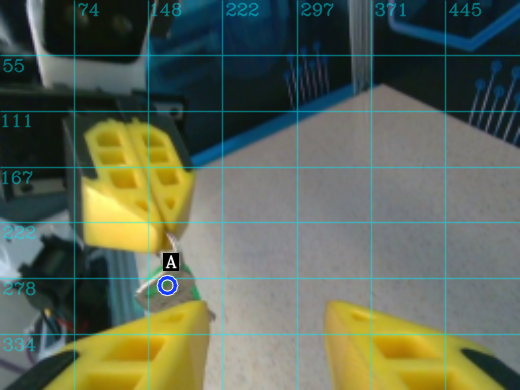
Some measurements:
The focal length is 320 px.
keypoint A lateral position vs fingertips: 43 mm to the left
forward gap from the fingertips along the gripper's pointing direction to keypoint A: 39 mm
